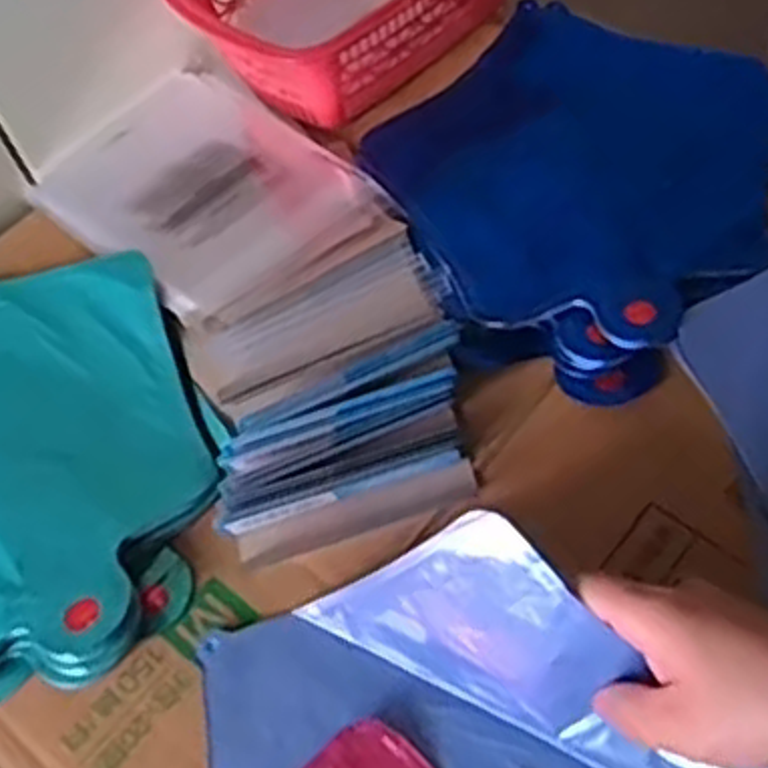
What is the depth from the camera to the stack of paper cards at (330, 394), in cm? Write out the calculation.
Opposite edges: (371, 243), (450, 510)
True size across the view ≈ 13.7 cm
Size in the image = √((450 − 371)² + (510 − 243)²) = 278 px
Focal length ≈ 1130 px
Depth = focal length × true size ÷ size in the image = 1130 × 13.7 ÷ 278 = 55.7 cm
